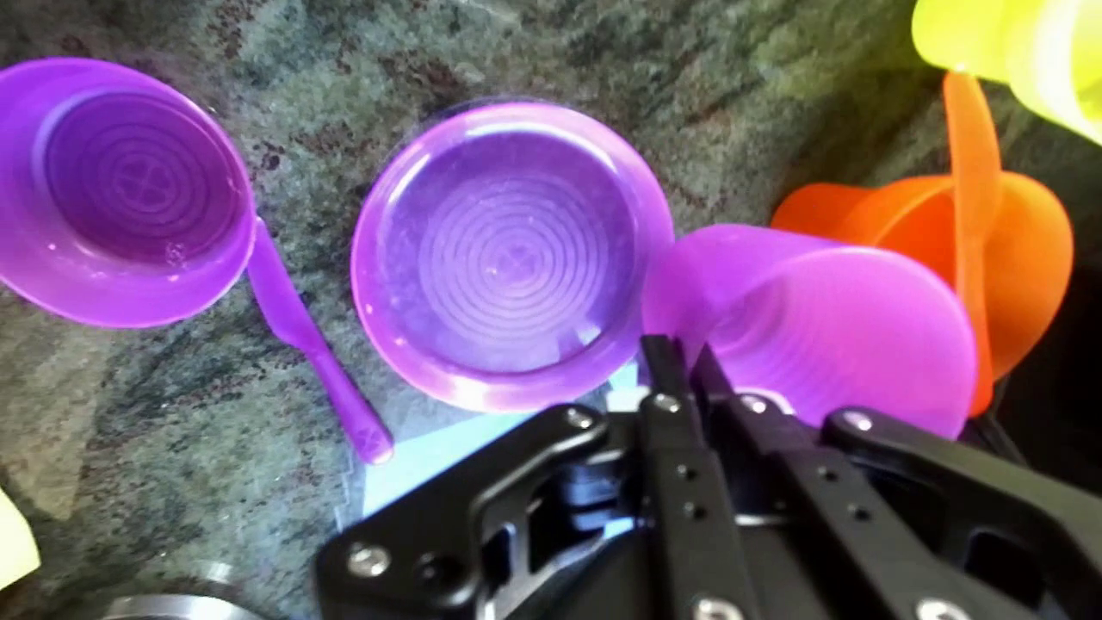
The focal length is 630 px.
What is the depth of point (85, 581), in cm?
40.1
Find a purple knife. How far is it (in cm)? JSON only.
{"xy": [314, 354], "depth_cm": 37.0}
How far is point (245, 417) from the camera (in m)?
0.38
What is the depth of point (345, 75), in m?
0.32
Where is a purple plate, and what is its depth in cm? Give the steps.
Pixel: (508, 258)
Opposite edges: (455, 405), (558, 106)
Span in the image = √((558 - 455)² + (405 - 106)²) = 316 px
Real span ≈ 18.5 cm
Distance from the camera = focal length × real span / span in the image = 630 × 18.5 / 316 = 36.9 cm
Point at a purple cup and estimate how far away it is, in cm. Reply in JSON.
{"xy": [844, 318], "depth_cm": 20.0}
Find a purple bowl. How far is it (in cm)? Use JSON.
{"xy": [138, 181], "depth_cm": 31.5}
